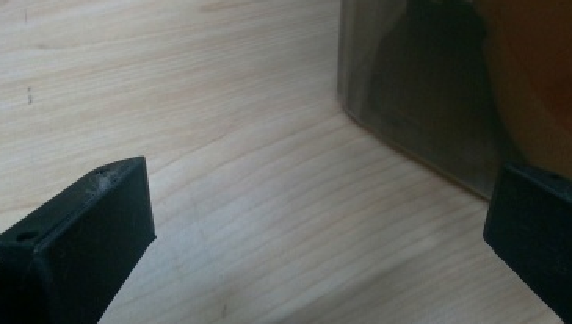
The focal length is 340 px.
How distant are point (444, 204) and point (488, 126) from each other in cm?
4.1

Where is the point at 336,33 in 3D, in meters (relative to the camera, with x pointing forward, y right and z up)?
(0.189, 0.028, 0.072)

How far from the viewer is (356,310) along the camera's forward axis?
11.9 cm

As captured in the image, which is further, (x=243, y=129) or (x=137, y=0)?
(x=137, y=0)

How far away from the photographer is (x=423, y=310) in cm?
11.9

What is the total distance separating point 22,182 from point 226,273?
9.8cm

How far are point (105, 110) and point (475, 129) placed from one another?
0.16 metres

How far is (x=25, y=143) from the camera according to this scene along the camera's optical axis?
153 mm

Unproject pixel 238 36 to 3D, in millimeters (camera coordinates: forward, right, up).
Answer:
(188, -26, 70)

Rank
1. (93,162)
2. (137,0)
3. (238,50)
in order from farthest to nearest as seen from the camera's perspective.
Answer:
(137,0), (238,50), (93,162)

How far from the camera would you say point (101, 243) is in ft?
0.21

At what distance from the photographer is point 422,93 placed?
12.2 centimetres

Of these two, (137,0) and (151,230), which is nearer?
(151,230)

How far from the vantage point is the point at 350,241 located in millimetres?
131

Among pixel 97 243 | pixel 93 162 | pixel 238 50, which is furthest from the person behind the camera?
pixel 238 50

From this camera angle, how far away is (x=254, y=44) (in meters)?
0.18

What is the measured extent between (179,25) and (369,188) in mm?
140

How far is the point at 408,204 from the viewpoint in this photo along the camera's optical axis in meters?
0.14

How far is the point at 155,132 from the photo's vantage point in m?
0.16

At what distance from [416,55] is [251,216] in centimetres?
8.4

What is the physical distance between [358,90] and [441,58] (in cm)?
4.5

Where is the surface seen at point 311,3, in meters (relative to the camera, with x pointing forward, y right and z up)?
(0.202, 0.015, 0.095)

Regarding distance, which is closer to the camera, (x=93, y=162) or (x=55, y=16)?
(x=93, y=162)
